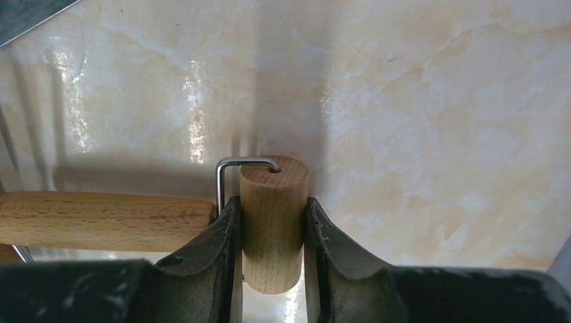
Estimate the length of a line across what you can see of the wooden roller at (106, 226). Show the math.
Physical size ≈ 2.5 cm
Endpoints: (105, 250), (108, 194)
Apparent size = √((108 - 105)² + (250 - 194)²) = 56 px
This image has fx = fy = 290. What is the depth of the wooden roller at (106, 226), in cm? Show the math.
Distance from the camera = focal length · physical size / apparent size = 290 · 2.5 / 56 = 12.9 cm
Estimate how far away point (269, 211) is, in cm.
12.0
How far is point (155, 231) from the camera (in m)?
0.13
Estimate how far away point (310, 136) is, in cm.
13.6
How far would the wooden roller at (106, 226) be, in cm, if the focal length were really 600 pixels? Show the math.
Distance from the camera = focal length · physical size / apparent size = 600 · 2.5 / 56 = 26.8 cm
